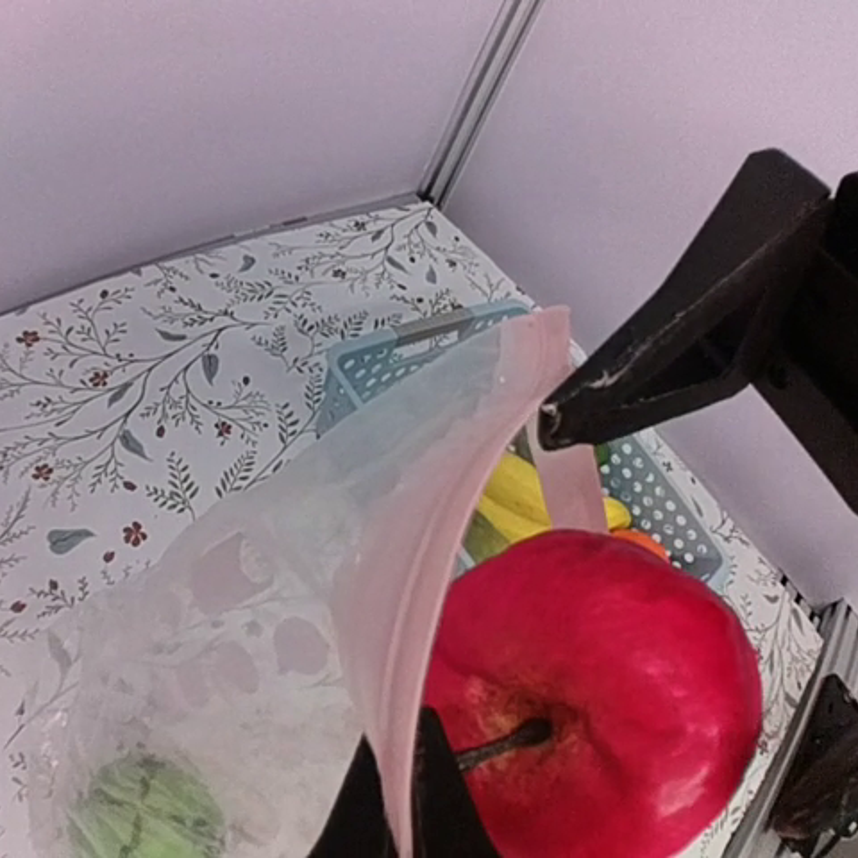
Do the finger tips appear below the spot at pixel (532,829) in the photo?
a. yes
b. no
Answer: b.
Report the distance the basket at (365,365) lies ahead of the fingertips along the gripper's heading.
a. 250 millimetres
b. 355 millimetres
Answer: b.
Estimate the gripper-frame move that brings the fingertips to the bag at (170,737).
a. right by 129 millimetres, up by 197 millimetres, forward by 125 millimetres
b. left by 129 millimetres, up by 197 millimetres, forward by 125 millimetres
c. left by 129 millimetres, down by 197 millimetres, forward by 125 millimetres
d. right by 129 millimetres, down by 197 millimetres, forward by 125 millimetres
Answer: c.
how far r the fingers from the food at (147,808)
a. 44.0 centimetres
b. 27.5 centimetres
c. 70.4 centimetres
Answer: b.
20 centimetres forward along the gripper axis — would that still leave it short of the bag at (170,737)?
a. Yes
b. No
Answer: b.
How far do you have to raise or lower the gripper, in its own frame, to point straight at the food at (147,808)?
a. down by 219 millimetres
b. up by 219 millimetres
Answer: a.
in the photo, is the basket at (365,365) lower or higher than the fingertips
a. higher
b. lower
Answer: a.
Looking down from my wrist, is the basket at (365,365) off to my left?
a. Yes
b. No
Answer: a.
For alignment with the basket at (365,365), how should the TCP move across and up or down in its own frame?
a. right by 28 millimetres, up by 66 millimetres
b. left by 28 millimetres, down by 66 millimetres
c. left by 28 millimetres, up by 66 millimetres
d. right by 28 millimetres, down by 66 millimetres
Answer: b.
